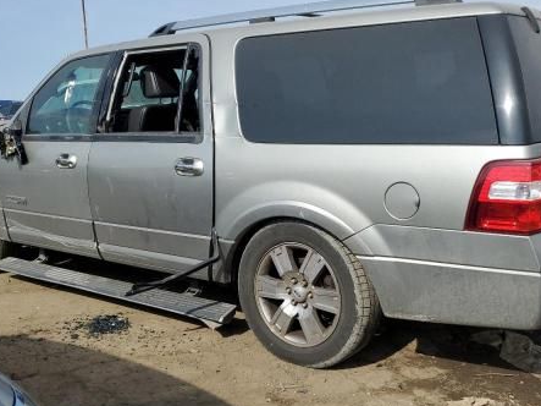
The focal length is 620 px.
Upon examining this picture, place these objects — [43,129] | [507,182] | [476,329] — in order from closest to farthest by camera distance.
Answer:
[507,182] < [476,329] < [43,129]

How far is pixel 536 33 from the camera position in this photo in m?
3.13

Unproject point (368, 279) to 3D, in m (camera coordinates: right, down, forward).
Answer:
(0.52, 0.40, 3.27)

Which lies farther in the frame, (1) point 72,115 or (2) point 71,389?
(1) point 72,115

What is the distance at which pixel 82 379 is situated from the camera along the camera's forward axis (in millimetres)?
3504

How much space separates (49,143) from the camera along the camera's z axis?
4.73 metres

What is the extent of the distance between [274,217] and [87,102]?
1.89 meters

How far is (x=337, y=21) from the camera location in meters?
3.39

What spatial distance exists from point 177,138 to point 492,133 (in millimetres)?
1972

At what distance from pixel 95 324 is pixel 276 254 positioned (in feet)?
5.06

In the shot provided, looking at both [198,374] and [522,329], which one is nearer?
[522,329]

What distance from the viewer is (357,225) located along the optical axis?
3201 millimetres

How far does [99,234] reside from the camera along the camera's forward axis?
14.6 ft

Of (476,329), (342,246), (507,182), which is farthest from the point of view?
(476,329)

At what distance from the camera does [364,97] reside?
10.6ft

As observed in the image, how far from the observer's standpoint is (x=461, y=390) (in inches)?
131

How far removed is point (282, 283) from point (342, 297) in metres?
0.41

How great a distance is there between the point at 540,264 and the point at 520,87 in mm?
815

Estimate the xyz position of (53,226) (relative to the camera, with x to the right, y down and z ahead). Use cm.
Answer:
(-165, 18, 478)

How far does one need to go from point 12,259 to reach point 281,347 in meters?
2.71

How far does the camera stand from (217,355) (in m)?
3.79

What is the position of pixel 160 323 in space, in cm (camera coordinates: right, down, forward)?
(-76, 83, 432)

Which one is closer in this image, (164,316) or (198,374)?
(198,374)
